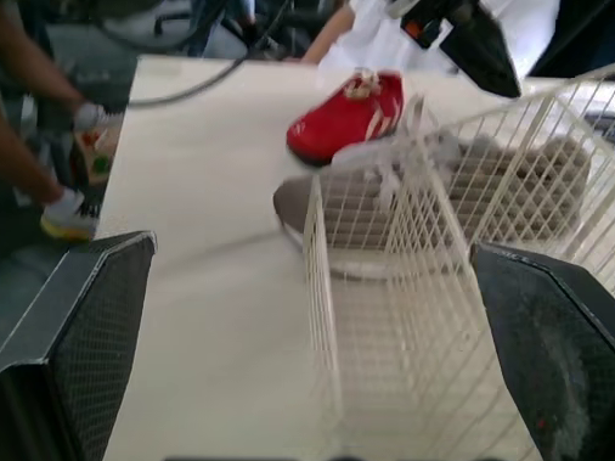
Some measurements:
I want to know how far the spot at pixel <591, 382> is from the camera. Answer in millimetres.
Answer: 67 millimetres
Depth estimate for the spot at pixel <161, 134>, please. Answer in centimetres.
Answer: 50.4 centimetres
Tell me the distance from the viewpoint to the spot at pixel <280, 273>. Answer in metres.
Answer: 0.383 metres
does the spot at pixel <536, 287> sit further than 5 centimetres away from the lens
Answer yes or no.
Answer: yes
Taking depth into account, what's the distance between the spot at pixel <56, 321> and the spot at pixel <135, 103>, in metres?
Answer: 0.525 metres
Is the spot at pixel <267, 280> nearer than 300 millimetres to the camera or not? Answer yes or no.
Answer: no
